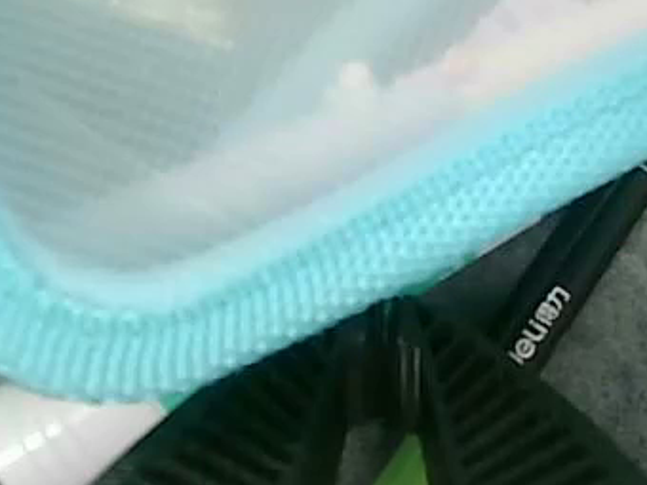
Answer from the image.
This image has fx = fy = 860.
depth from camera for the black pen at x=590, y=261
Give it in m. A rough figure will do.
0.13 meters
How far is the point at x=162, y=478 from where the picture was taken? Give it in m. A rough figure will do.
0.10 meters
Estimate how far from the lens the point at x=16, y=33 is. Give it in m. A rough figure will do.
0.13 meters
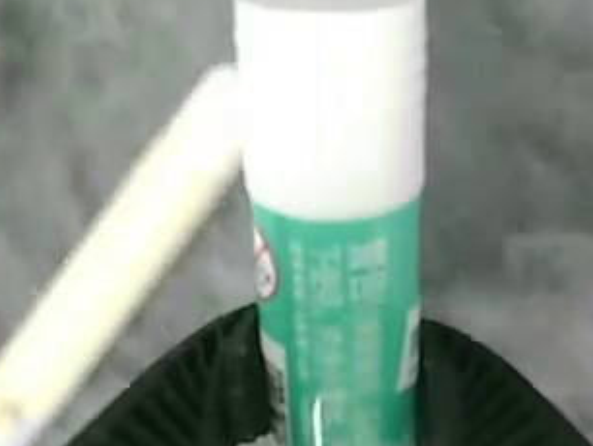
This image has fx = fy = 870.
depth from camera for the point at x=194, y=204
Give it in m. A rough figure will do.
0.13 meters
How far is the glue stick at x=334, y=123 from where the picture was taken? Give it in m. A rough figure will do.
0.10 meters
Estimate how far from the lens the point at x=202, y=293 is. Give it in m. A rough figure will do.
0.14 meters
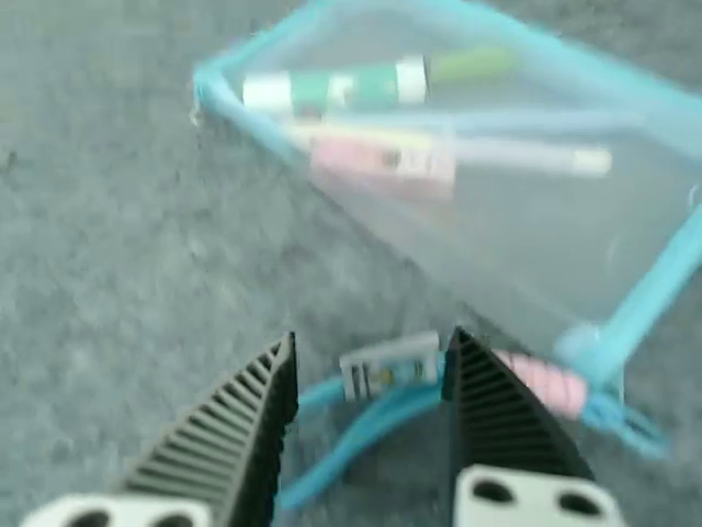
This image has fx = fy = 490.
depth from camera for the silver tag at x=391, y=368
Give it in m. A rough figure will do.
0.16 meters
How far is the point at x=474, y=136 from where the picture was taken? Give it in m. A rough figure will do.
0.22 meters
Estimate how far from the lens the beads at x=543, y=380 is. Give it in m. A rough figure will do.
0.15 meters
